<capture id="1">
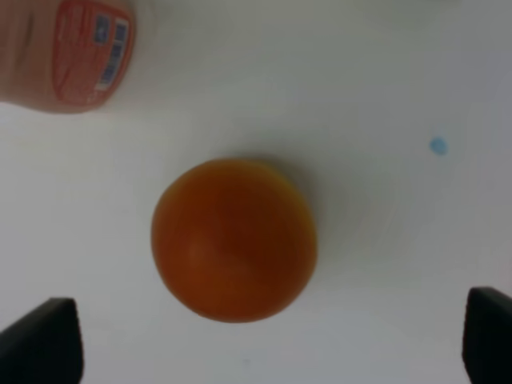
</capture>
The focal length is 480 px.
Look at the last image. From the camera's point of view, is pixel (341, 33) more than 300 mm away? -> no
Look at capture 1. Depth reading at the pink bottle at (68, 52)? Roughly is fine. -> 161 mm
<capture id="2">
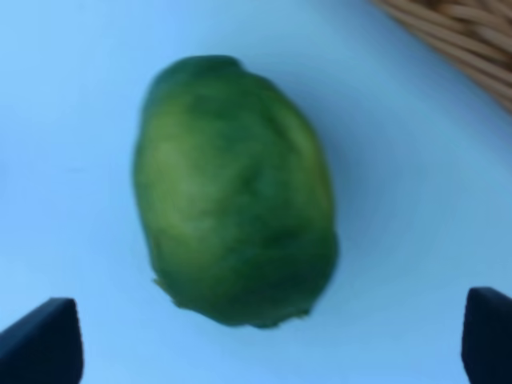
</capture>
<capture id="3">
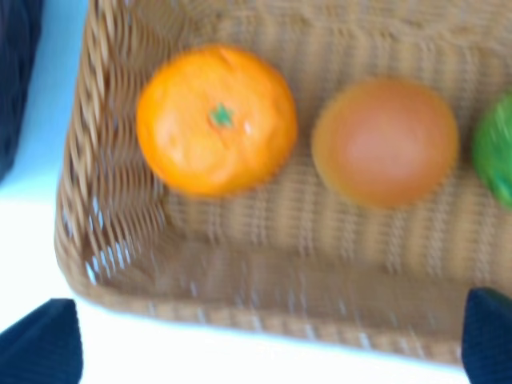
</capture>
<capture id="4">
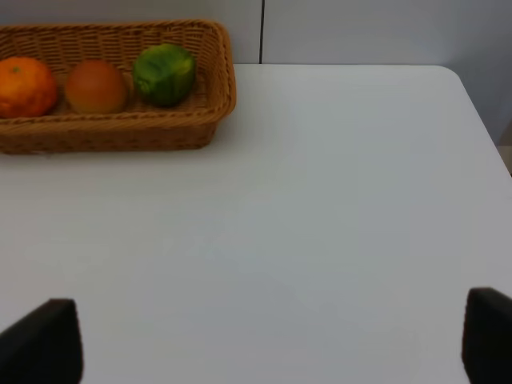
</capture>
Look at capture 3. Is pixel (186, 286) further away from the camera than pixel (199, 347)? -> no
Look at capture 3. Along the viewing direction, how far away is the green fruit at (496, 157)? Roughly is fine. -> 220 mm
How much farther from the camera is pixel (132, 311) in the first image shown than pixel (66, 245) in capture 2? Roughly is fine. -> 57 mm
